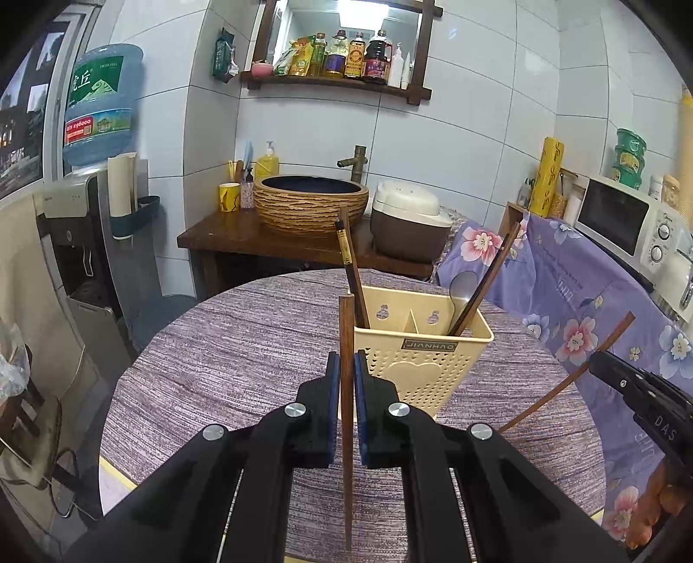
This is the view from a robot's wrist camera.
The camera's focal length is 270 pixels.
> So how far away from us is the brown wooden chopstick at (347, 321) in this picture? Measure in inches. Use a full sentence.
From the lens, the brown wooden chopstick at (347, 321) is about 4.6 inches away.
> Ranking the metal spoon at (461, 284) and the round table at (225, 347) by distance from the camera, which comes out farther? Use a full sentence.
Comparing how far the metal spoon at (461, 284) and the round table at (225, 347) are from the camera, the farther is the round table.
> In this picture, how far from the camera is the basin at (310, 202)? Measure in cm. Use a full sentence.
The basin at (310, 202) sits 68.8 centimetres from the camera.
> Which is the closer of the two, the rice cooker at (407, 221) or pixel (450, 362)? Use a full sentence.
Between the rice cooker at (407, 221) and pixel (450, 362), the one more in the foreground is pixel (450, 362).
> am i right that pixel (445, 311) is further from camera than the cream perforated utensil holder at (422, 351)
yes
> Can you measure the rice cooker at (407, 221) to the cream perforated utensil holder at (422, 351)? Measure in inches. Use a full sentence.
The cream perforated utensil holder at (422, 351) lies at a distance from the rice cooker at (407, 221) of about 19.1 inches.
